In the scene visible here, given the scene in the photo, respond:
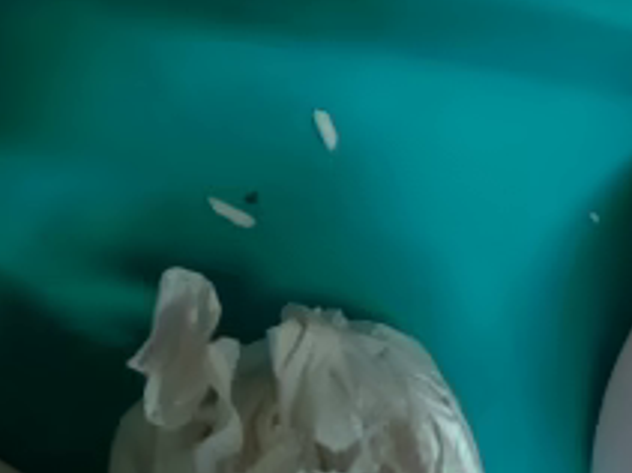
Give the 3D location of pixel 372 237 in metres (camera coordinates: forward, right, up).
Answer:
(0.138, 0.008, 0.000)

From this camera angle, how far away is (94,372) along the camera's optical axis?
0.14m

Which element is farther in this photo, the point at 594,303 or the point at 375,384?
the point at 594,303

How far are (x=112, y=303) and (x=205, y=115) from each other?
1.14 inches

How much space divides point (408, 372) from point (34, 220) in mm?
53

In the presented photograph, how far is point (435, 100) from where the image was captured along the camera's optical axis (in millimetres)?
132

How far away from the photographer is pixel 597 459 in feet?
0.50

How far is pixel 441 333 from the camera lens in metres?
0.14

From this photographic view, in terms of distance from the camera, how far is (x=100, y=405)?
138mm

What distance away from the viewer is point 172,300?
0.13 meters

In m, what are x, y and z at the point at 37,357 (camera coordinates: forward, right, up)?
(0.134, -0.038, -0.016)

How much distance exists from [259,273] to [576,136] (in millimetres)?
49

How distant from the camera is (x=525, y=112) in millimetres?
135

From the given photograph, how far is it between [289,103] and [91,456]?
0.06 meters

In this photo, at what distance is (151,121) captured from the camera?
0.412ft

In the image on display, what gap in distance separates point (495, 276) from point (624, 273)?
2.1 centimetres

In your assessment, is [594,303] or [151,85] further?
[594,303]

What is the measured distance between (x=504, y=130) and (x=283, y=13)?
3.6 cm

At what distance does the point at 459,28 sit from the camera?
0.12 meters

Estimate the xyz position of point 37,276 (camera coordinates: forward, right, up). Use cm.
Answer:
(13.0, -3.7, -0.5)
